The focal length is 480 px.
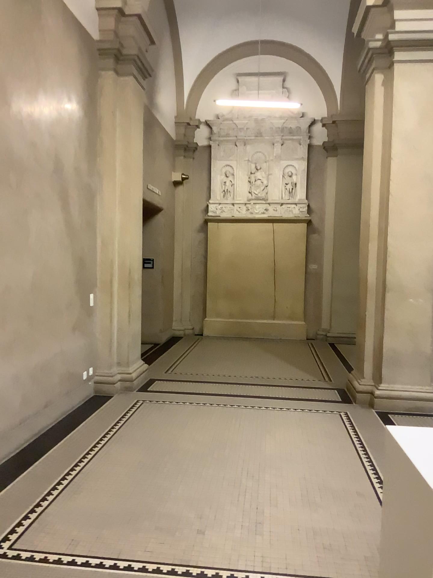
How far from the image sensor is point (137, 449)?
4.05 m

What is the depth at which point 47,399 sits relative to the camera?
15.4 feet

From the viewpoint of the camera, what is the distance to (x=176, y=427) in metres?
4.60

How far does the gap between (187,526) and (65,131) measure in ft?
12.9

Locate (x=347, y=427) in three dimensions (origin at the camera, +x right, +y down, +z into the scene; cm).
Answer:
(131, 143, 475)

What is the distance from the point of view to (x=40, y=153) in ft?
14.5

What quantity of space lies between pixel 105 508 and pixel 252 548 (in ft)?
3.28

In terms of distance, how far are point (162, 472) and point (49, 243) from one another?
7.82 feet

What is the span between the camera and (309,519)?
304cm

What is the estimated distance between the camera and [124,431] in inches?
175

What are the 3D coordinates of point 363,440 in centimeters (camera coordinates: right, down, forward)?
(135, 144, 437)

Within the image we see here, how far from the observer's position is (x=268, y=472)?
12.1 ft

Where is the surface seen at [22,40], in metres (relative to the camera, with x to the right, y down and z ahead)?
(-1.62, -2.03, 4.02)

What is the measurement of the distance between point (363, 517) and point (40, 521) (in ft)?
6.69

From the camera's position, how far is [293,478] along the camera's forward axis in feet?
11.8

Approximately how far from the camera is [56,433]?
4.35 meters
